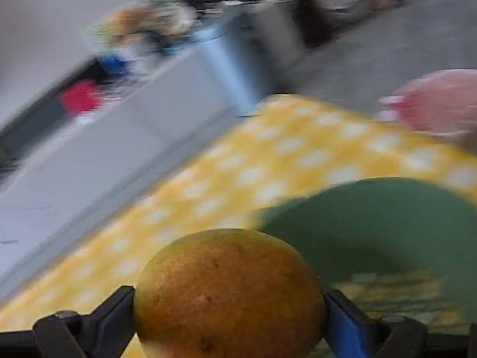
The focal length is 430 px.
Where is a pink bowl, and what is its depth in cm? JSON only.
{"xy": [445, 105], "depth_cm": 78.4}
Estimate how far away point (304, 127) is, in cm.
53.4
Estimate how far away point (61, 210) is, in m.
1.678
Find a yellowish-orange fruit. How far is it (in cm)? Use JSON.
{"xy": [229, 316], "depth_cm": 10.6}
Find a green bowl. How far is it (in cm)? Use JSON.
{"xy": [403, 227], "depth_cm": 27.1}
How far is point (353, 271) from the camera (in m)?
0.301
